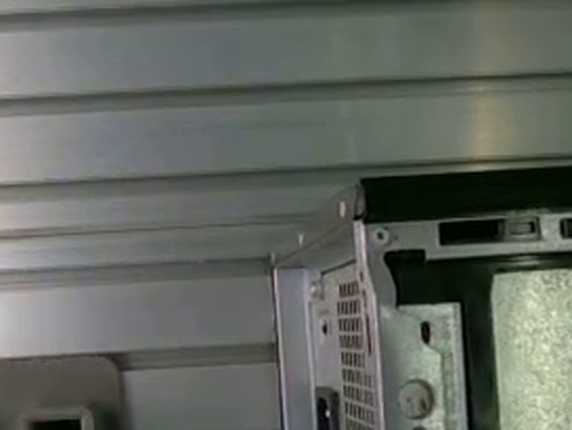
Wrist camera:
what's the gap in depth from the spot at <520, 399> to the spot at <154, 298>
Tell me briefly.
The front-to-back separation from the spot at <520, 399> back to the spot at <154, 298> is 14.6 cm.

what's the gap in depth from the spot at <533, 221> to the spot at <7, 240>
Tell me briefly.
The front-to-back separation from the spot at <533, 221> back to the spot at <7, 240> is 14.2 cm.

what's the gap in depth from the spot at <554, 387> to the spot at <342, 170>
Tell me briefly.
The front-to-back separation from the spot at <554, 387> back to the spot at <342, 170> is 16.6 cm.

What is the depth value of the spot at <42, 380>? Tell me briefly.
Relative to the camera, the spot at <42, 380> sits at a depth of 35.6 cm.

